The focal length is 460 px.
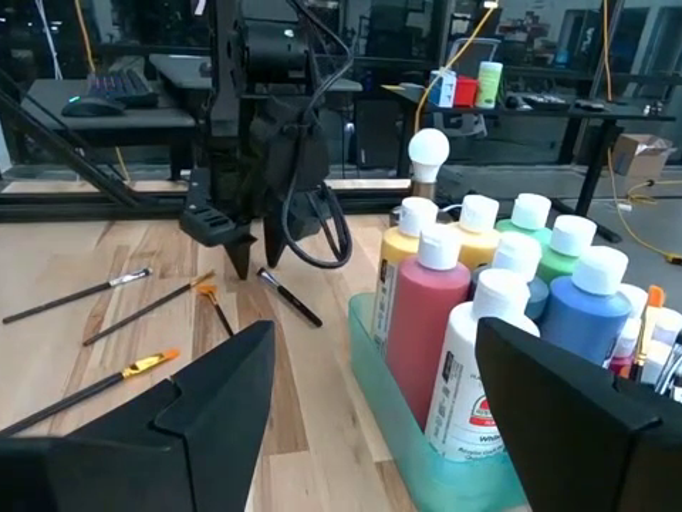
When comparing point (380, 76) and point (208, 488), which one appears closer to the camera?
point (208, 488)

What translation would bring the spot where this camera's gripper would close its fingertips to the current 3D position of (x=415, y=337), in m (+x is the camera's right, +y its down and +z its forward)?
(0.040, 0.037, 0.202)

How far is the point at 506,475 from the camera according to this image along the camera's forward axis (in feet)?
0.929

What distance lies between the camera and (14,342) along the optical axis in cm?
42.3

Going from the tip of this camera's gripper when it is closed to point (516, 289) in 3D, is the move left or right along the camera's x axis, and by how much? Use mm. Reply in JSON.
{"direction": "right", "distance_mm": 83}

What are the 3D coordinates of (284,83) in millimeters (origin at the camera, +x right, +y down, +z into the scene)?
(-54, -166, 442)

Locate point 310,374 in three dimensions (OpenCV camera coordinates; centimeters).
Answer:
(-2.8, 10.7, 41.7)

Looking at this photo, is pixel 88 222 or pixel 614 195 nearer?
pixel 88 222

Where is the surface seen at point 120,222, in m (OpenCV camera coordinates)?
(-0.323, -0.049, 0.671)

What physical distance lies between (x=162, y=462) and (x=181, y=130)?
3.463 feet

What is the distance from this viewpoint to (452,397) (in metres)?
0.264

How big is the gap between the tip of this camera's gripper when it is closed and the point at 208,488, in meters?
0.054

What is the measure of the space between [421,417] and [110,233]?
51.1 cm

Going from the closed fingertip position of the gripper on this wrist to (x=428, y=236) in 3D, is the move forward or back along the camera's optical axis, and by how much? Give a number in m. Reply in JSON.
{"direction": "forward", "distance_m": 0.192}

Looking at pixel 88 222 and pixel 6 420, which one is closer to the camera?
pixel 6 420

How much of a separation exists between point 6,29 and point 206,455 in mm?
3618

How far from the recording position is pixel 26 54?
9.235 feet

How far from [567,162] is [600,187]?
0.599 metres

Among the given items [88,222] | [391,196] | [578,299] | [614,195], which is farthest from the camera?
[614,195]

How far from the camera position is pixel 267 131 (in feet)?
1.321

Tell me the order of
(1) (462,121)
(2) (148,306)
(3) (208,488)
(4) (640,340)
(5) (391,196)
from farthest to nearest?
(1) (462,121), (5) (391,196), (2) (148,306), (4) (640,340), (3) (208,488)

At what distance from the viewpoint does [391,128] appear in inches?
138.25

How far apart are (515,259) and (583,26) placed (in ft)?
13.062

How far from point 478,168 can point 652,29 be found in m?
1.677

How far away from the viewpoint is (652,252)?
106.56 inches

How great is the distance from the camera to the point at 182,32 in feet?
9.532

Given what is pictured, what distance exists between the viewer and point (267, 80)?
1.427 ft
